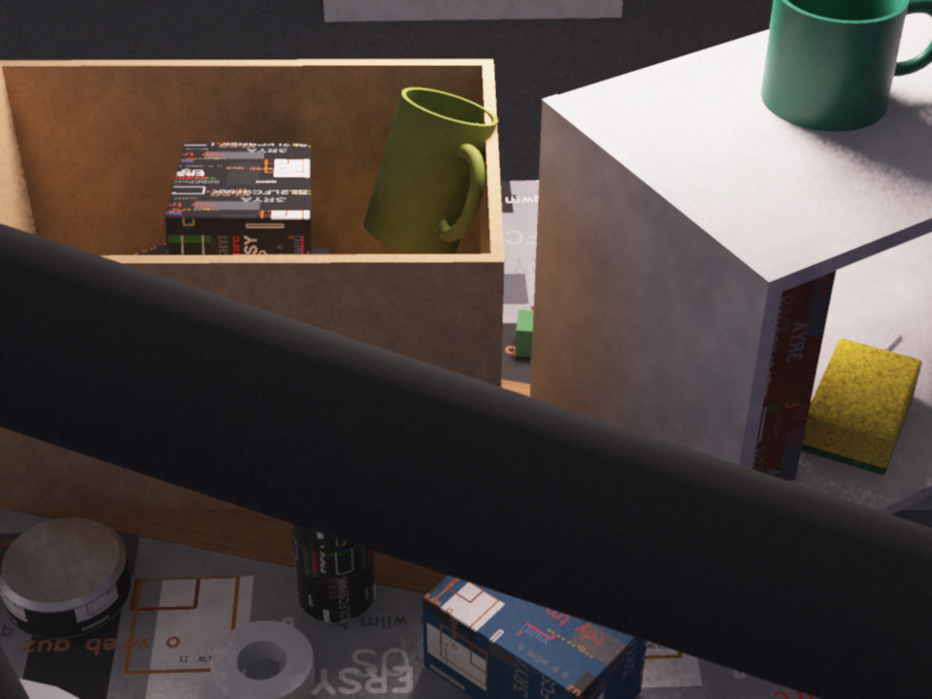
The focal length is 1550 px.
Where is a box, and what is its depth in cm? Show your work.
Location: (524, 648)
Opposite edges: (423, 624), (637, 695)
Span in the image = √((637 − 423)² + (695 − 624)²) = 225 px
Actual span ≈ 14.2 cm
Distance from the camera = focal length × actual span / span in the image = 1550 × 14.2 / 225 = 97.8 cm
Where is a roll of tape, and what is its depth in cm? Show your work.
Location: (260, 648)
Opposite edges: (211, 659), (313, 659)
Span in the image = 313 − 211 = 102 px
Actual span ≈ 6.5 cm
Distance from the camera = focal length × actual span / span in the image = 1550 × 6.5 / 102 = 98.8 cm
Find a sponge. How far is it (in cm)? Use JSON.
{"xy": [861, 406], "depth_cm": 113.6}
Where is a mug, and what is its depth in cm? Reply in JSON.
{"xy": [430, 173], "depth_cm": 108.5}
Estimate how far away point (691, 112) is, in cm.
102.6
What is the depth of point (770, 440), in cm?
109.5
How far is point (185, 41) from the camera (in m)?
3.261
